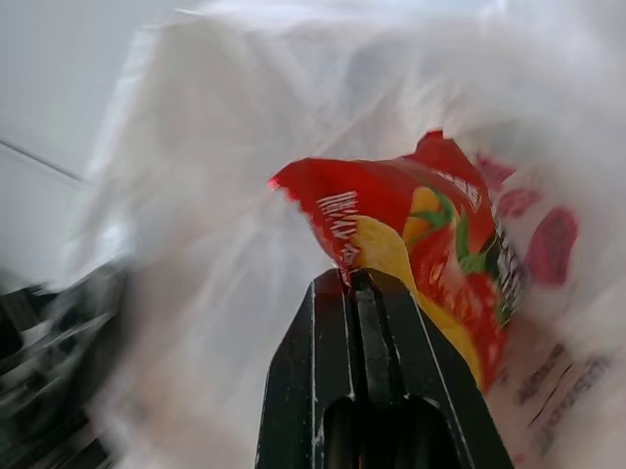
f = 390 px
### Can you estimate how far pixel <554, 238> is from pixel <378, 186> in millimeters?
Around 144 mm

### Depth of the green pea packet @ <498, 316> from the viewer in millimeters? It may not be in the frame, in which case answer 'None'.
None

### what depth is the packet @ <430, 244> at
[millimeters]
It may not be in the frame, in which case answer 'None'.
Around 128 mm

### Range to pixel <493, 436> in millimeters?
Around 56 mm

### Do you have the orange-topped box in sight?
No

